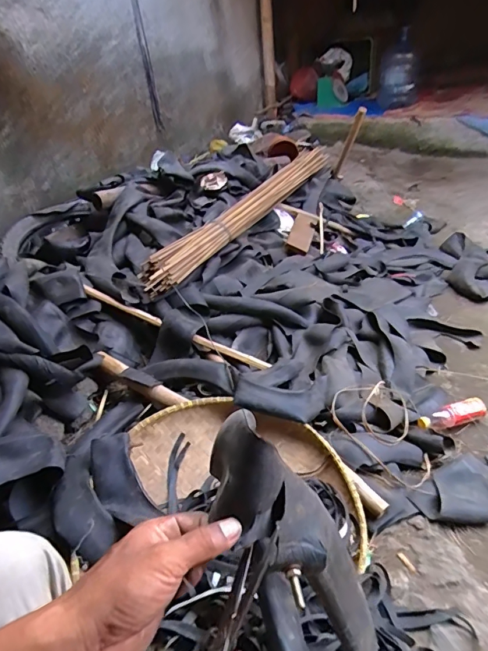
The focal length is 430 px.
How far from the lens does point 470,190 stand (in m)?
2.174

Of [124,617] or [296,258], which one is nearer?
[124,617]

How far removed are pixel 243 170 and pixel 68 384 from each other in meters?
1.144

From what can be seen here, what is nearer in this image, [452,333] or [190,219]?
[452,333]

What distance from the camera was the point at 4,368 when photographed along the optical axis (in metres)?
1.009

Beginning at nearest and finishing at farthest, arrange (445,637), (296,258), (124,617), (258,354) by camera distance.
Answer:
(124,617) → (445,637) → (258,354) → (296,258)

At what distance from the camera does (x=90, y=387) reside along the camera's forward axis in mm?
1124

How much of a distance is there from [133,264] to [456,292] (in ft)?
3.740

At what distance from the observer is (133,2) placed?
2017mm

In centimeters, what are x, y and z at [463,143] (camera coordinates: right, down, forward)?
(125.2, -104.0, 245.5)

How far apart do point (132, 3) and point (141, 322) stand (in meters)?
1.701

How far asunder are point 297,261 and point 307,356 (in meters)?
0.489

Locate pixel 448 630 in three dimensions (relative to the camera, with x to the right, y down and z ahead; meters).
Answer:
(0.345, 0.517, 0.727)

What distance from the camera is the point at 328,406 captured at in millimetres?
1091

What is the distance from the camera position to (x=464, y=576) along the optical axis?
819mm

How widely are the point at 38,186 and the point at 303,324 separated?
1086 mm

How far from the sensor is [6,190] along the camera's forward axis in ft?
4.682

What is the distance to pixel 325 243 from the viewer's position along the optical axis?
1.717 metres

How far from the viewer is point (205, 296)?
1.307 m

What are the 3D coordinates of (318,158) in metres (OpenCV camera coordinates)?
(0.335, -0.749, 1.924)

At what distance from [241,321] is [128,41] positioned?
4.885 feet

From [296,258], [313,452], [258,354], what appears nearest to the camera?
[313,452]

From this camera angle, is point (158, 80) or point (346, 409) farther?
point (158, 80)
